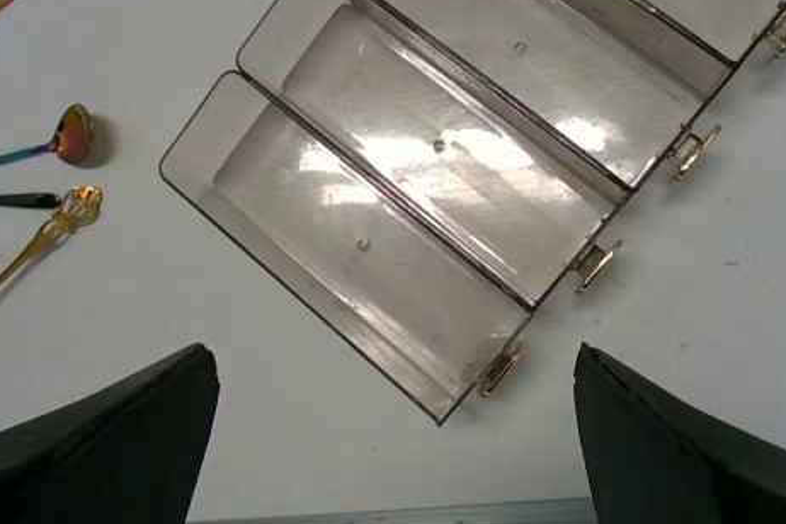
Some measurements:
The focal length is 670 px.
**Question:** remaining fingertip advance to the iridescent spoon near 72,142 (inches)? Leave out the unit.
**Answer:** 11.0

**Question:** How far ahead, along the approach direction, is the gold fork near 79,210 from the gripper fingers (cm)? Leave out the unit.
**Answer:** 25.7

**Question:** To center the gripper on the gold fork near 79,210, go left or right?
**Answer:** left

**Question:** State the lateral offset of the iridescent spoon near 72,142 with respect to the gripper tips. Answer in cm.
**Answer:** 23.4 left

